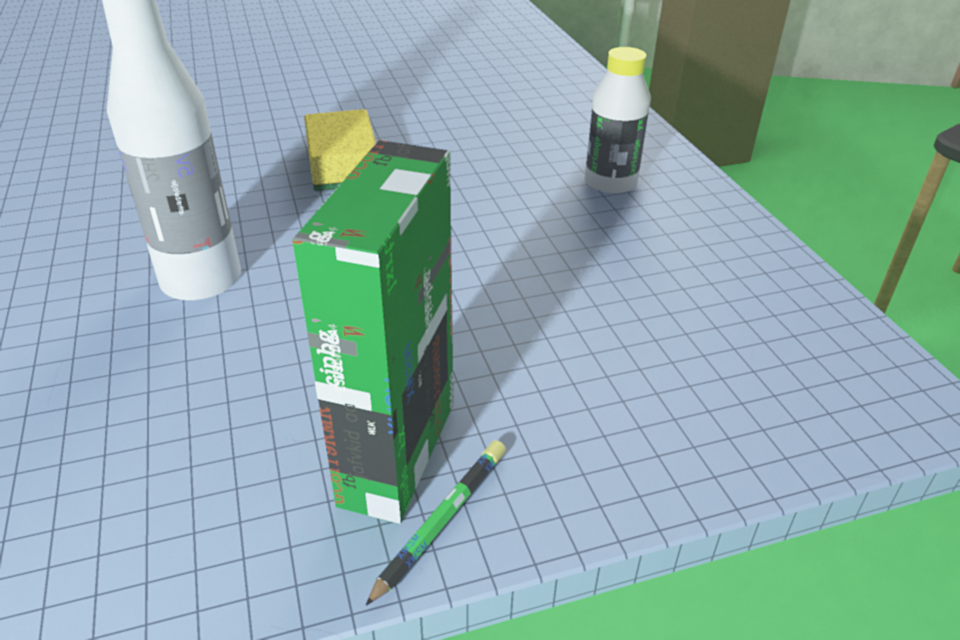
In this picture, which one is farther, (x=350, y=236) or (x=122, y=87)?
(x=122, y=87)

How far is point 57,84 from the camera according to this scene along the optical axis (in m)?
0.88

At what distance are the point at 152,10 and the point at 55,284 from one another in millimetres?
232

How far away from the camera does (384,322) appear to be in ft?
1.12

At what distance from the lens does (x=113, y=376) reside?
20.36 inches

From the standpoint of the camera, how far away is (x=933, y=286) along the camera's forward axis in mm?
1895

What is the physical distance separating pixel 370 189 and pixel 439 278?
2.86 inches

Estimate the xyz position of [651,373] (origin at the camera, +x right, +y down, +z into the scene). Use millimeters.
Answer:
(113, 35, 525)

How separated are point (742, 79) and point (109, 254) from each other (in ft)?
6.40

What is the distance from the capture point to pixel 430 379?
43.4 cm

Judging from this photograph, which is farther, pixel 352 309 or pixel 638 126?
pixel 638 126

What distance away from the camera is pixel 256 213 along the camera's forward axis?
2.215 feet

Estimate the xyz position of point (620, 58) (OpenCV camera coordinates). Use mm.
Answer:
(114, -213, 646)

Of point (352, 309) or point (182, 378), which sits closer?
point (352, 309)

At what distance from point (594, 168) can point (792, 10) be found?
2.45m

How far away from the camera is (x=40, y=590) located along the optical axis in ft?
1.30

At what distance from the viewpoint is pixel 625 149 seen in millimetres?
683
